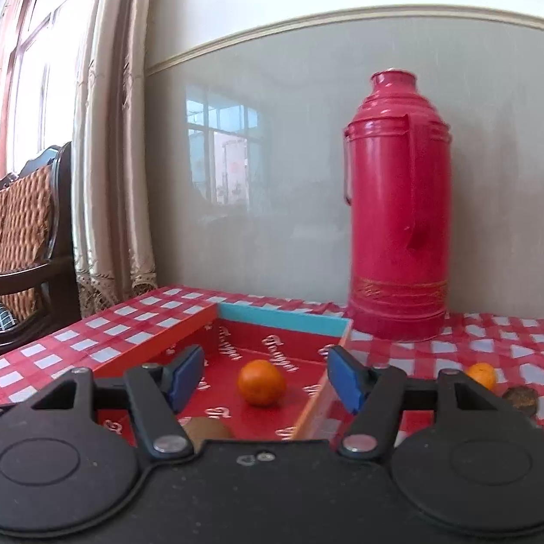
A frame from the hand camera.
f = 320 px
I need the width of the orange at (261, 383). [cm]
Best guess: 4.4cm.
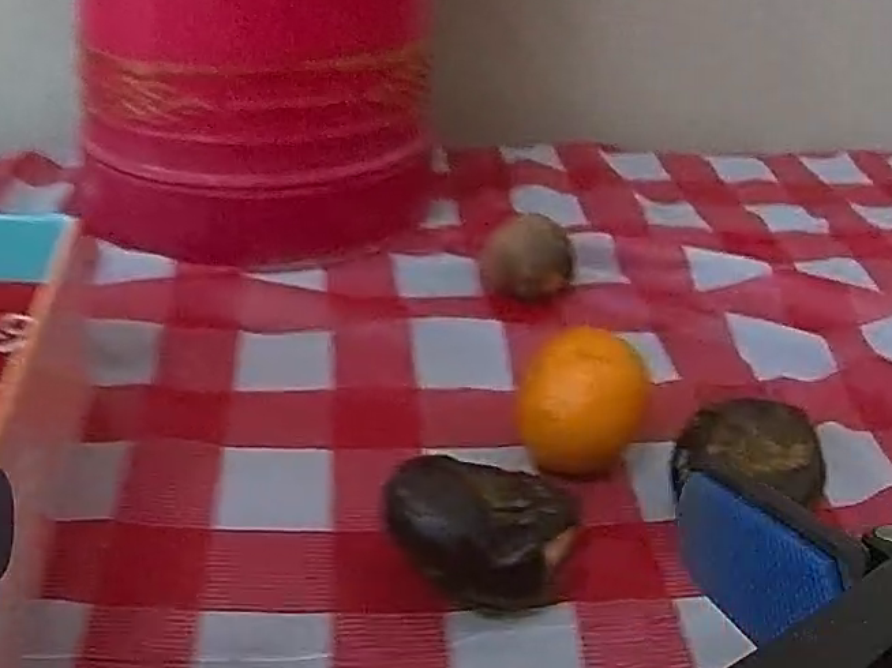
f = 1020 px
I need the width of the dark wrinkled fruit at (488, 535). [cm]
Best guess: 4.2cm.
